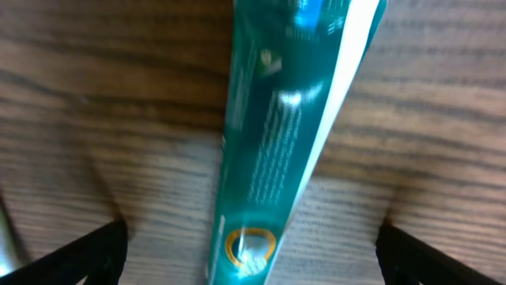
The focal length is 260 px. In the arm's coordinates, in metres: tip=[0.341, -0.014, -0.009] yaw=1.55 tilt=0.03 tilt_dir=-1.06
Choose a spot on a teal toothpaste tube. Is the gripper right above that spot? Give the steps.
Teal toothpaste tube: at (303, 38)
Going straight down, the gripper lands at: (251, 234)
Gap right in the image: about 0.012 m
Gap up in the image: about 0.069 m
Image right, in the arm's axes = (cos(yaw), sin(yaw)) = (cos(1.55), sin(1.55)) = (0.021, 1.000)
Image up, in the arm's axes = (-sin(yaw), cos(yaw)) = (-1.000, 0.021)
Move = gap right * image right + gap up * image up = 0.012 * (0.021, 1.000) + 0.069 * (-1.000, 0.021) = (-0.069, 0.013) m
Goal = tip + move = (0.341, -0.014) + (-0.069, 0.013) = (0.272, -0.001) m
Length of the move = sqrt((-0.069)^2 + 0.013^2) = 0.070 m
Lined up (within 0.02 m)? 0.070 >= 0.02, so no
